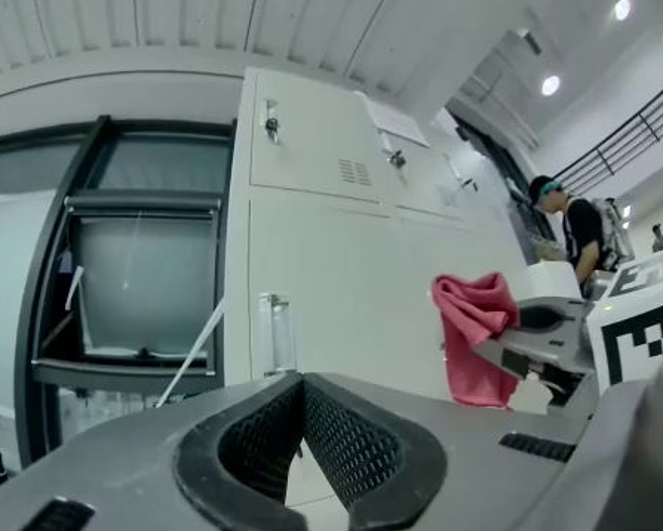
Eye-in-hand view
The cloth at pixel [478, 335] appears at a camera distance of six inches.
In this image, the depth of the doors at pixel [338, 257] is roughly fourteen inches.
The spot at [420, 91] sits fifty-five inches from the camera.
Seen from the camera, of the spot at [427, 335] and the spot at [381, 114] the further one is the spot at [381, 114].
How much farther the spot at [451, 122] is than the spot at [200, 74] from the camera: fifty-three inches.
Looking at the spot at [387, 420] and the spot at [215, 203], the one further back is the spot at [215, 203].
